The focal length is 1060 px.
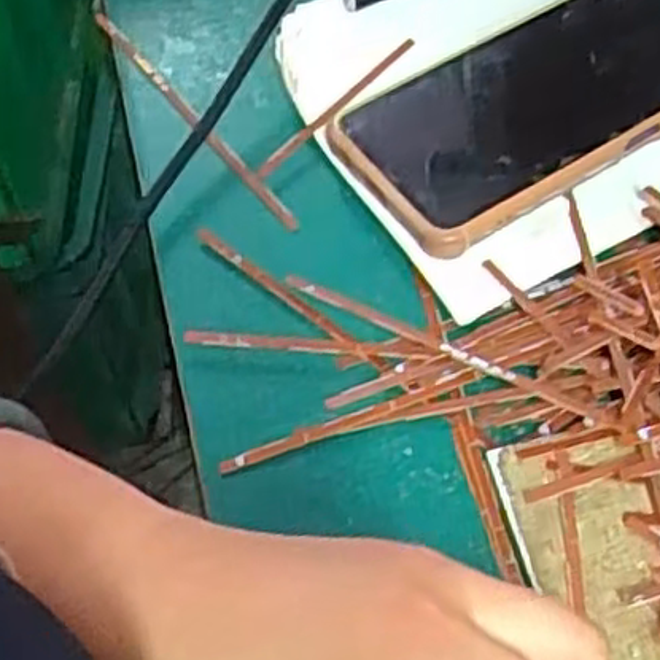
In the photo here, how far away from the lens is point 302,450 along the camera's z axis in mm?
341

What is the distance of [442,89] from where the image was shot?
0.402 metres

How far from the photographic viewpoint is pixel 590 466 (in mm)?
317

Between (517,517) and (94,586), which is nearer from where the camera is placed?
(94,586)

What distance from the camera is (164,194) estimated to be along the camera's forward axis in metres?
0.396

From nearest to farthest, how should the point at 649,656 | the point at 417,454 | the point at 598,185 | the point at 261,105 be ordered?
the point at 649,656, the point at 417,454, the point at 598,185, the point at 261,105

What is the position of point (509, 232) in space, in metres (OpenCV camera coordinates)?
(0.063, -0.034, 0.371)

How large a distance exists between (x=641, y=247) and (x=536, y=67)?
84mm

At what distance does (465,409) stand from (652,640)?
0.304 ft

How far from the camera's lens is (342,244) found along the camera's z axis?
1.275 feet

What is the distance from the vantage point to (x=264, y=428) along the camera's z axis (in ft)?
1.126

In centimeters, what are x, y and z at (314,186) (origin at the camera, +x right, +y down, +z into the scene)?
(-0.6, -5.4, 40.6)

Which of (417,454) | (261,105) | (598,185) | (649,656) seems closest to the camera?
(649,656)

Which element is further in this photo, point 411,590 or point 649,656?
point 649,656

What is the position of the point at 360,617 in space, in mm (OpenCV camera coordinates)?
(7, 64, 233)

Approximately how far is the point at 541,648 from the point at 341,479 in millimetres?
101

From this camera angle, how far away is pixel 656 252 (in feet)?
1.190

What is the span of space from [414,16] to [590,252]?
13.5cm

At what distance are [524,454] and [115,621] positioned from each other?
14.2 centimetres

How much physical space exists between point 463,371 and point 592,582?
0.266 feet

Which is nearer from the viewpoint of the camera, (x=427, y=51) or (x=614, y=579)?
(x=614, y=579)

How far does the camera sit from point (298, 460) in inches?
13.39

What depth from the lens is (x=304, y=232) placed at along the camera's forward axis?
395 mm
